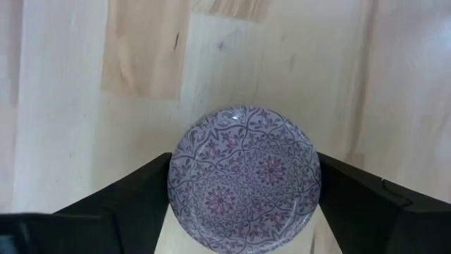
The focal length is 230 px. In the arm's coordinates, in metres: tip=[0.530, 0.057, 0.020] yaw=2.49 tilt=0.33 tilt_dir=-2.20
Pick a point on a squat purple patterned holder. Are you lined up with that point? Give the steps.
Squat purple patterned holder: at (245, 176)
Going straight down, the gripper lands at: (245, 166)
Gap right in the picture ≈ -0.002 m
Gap up in the picture ≈ 0.001 m
Picture right, in the arm's axes = (cos(yaw), sin(yaw)) = (cos(2.49), sin(2.49)) = (-0.795, 0.606)
Picture up, in the arm's axes = (-sin(yaw), cos(yaw)) = (-0.606, -0.795)
Move = gap right × picture right + gap up × picture up = -0.002 × (-0.795, 0.606) + 0.001 × (-0.606, -0.795) = (0.001, -0.002) m
Goal = tip + move = (0.530, 0.057) + (0.001, -0.002) = (0.531, 0.055) m
Length of the move = √(0.001² + (-0.002)²) = 0.002 m
Lined up (within 0.02 m)? 0.002 < 0.02, so yes
